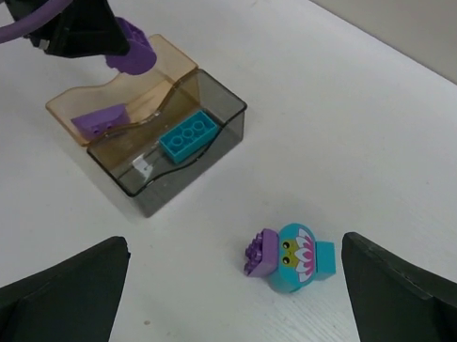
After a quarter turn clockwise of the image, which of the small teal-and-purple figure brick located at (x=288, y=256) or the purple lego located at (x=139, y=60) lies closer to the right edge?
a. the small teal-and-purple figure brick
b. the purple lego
b.
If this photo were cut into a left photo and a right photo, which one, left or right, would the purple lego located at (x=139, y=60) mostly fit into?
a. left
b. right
a.
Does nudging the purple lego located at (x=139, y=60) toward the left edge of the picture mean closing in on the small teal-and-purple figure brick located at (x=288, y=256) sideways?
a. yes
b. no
b.
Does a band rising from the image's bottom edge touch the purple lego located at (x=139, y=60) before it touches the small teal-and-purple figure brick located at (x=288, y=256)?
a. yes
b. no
b.
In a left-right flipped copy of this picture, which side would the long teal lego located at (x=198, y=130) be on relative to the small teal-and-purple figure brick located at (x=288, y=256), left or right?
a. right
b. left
a.
